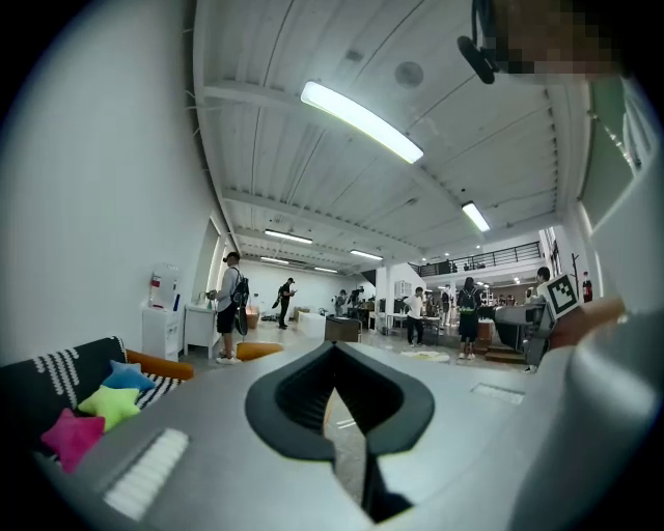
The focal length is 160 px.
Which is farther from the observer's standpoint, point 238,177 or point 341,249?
point 341,249

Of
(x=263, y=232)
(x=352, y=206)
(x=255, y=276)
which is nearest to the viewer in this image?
(x=352, y=206)

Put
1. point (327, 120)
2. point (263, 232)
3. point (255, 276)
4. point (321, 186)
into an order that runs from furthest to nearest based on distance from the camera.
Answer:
point (255, 276) > point (263, 232) > point (321, 186) > point (327, 120)

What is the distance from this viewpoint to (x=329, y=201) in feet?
9.016

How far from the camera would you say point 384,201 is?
8.516ft

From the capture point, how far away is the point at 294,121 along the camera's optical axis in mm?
1290

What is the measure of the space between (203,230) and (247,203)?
924mm

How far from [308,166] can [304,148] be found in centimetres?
29.6

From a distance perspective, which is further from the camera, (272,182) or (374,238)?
(374,238)

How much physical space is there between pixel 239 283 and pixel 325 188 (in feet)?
6.684

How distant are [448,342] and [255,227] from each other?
6.374 metres

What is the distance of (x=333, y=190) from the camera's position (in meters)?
2.424

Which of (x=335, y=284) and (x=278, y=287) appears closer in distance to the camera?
(x=278, y=287)

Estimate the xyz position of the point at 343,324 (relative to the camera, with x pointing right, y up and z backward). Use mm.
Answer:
(239, -1299, -3289)

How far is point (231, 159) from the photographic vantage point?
5.708 feet

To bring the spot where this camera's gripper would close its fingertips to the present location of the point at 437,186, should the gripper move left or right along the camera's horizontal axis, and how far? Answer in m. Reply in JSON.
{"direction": "right", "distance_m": 1.489}

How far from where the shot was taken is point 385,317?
5.334m

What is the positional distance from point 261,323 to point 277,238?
349.1 centimetres

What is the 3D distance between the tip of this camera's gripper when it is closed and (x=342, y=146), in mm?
2096

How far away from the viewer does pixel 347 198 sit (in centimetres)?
262.5

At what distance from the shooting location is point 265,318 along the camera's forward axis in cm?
554.7

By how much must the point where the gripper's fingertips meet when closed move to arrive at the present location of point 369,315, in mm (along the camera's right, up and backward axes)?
(1394, -1890, -5594)

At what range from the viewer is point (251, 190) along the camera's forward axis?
2466 millimetres

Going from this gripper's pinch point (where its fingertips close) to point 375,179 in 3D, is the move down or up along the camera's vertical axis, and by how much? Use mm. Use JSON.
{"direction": "up", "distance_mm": 1310}

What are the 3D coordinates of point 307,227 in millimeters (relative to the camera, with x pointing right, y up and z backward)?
(-644, 949, -3882)

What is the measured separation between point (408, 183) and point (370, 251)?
10.374ft

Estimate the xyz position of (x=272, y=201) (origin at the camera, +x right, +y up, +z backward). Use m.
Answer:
(-1.141, 1.192, -2.720)
